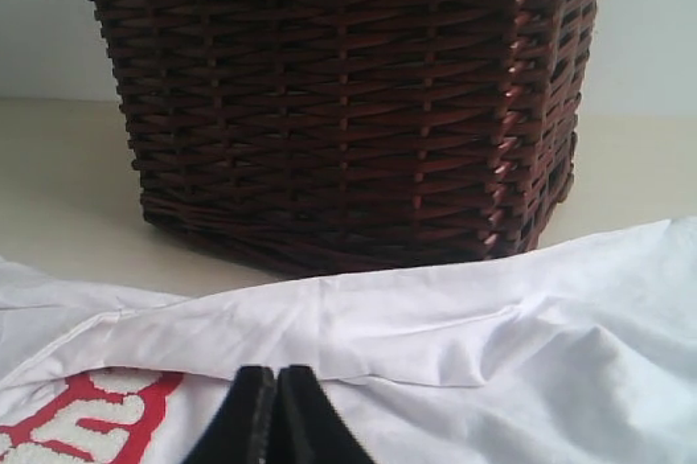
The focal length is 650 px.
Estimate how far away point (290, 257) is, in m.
0.432
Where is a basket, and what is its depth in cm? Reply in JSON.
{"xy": [343, 105], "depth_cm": 35.1}
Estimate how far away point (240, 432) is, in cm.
9.1
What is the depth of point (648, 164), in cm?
52.9
